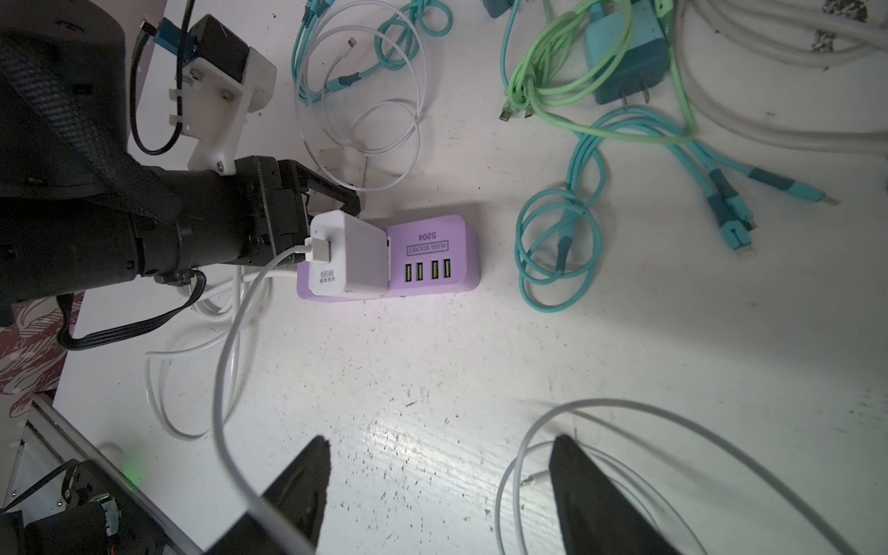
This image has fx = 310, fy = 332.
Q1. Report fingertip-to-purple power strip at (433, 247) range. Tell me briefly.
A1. 5.9 inches.

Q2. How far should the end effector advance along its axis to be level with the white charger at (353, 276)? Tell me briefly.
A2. About 4.6 inches, forward only.

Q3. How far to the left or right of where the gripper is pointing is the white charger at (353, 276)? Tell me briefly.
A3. From here, 2.2 inches left.

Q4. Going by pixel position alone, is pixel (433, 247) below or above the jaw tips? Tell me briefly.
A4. In the image, pixel (433, 247) is above the jaw tips.

